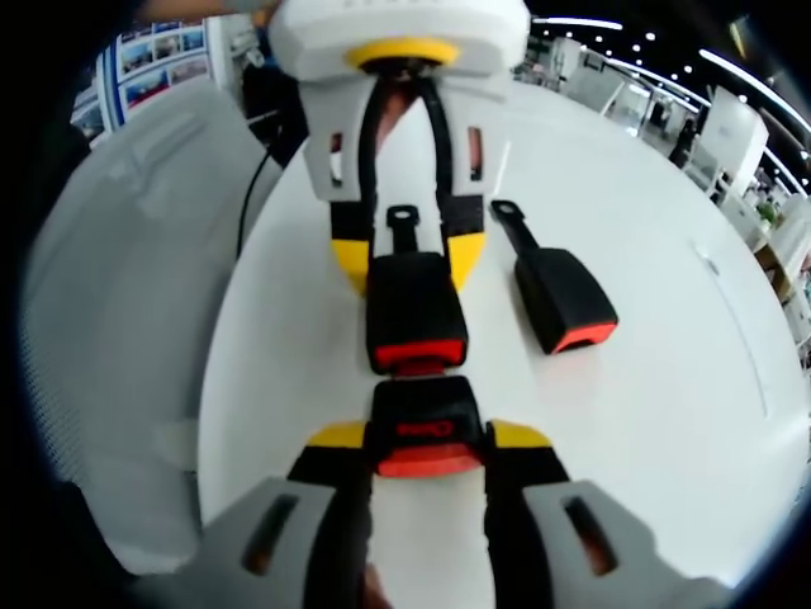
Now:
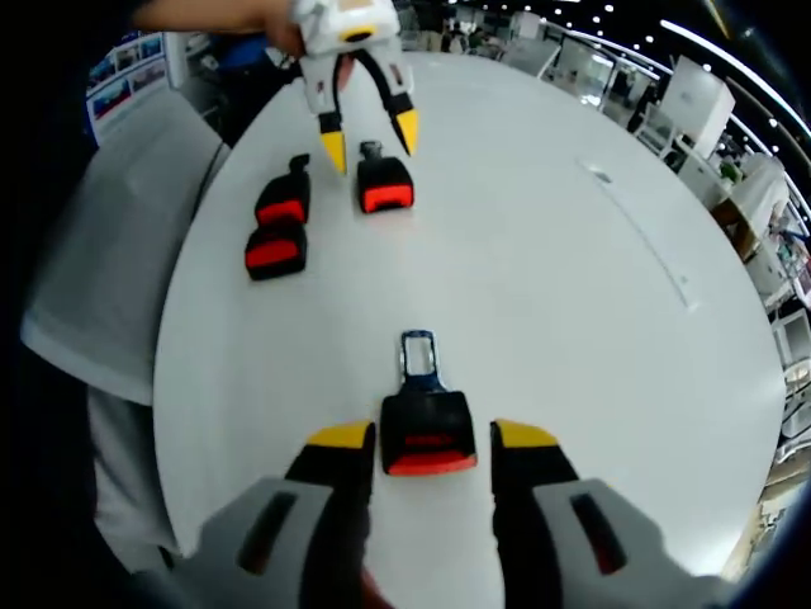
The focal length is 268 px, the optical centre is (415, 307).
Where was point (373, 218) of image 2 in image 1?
[550, 360]
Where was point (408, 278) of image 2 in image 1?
[601, 464]
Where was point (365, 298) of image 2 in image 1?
hidden
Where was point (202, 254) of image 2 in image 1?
[247, 370]
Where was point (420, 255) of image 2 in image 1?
[611, 426]
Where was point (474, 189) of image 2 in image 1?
[639, 304]
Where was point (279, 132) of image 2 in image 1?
hidden
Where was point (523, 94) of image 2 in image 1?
[608, 140]
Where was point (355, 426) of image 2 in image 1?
on the gripper
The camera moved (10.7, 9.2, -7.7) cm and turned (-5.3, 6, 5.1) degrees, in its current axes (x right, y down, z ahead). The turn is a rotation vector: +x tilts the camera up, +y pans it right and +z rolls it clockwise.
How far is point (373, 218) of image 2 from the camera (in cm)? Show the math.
In image 1: (550, 360)
Lens distortion: too large to triangulate
Depth by eye ≈ 23.2 cm
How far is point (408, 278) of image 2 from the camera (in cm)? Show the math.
In image 1: (601, 464)
Lens distortion: too large to triangulate
Depth by eye ≈ 20.1 cm
